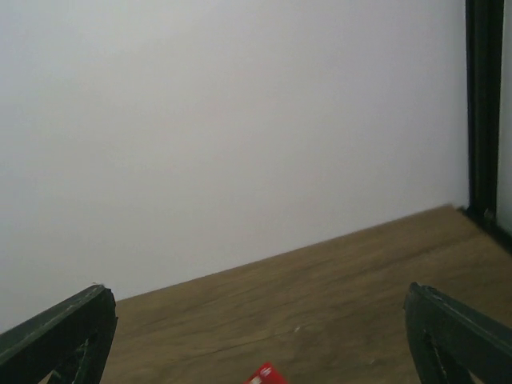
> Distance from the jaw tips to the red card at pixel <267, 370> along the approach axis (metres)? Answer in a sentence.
Along the gripper's pointing direction, the red card at pixel <267, 370> lies ahead of the fingertips by 0.185 m.
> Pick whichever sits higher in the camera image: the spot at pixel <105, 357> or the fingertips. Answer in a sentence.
The fingertips are higher in the camera image.
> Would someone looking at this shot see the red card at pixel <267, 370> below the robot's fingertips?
Yes.
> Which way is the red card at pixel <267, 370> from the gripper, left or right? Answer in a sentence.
In the photo, the red card at pixel <267, 370> is found to the right of the gripper.
